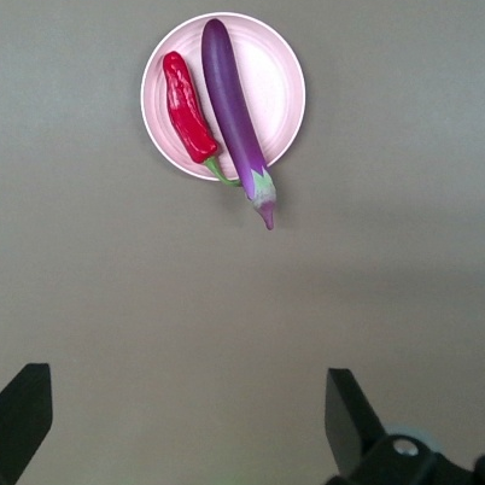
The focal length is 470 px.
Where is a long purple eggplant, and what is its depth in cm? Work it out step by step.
Pixel: (221, 71)
Opposite edges: (206, 23), (267, 228)
Size in the image = √((267 − 206)² + (228 − 23)²) = 214 px
True size ≈ 24.9 cm
Depth = focal length × true size ÷ size in the image = 470 × 24.9 ÷ 214 = 54.7 cm
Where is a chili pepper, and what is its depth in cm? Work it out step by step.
Pixel: (203, 147)
Opposite edges: (163, 58), (216, 177)
Size in the image = √((216 − 163)² + (177 − 58)²) = 130 px
True size ≈ 15.5 cm
Depth = focal length × true size ÷ size in the image = 470 × 15.5 ÷ 130 = 56.0 cm
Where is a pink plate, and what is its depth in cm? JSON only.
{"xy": [269, 68], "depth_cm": 57.5}
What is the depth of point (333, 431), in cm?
14.0
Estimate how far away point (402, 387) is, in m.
0.64
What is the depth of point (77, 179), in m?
0.61
